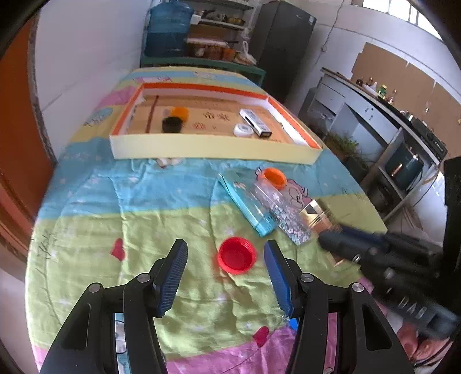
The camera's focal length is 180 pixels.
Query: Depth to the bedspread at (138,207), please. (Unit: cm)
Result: About 15.1 cm
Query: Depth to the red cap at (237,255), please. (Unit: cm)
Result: About 14.3 cm
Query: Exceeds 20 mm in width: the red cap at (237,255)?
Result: Yep
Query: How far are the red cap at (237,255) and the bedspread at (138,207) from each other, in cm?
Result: About 9.9 cm
